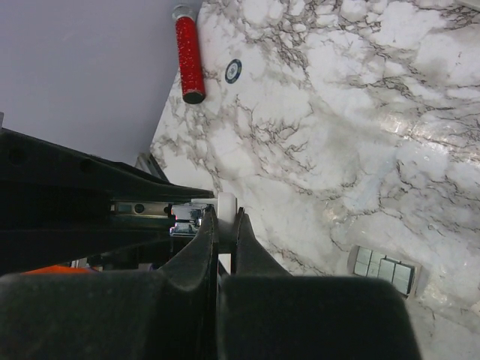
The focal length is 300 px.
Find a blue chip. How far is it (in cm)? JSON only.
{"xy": [234, 69], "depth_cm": 47.6}
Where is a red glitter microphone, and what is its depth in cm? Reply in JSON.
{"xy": [184, 14], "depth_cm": 57.7}
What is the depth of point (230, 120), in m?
0.466
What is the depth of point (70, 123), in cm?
62.2
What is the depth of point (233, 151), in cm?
45.1
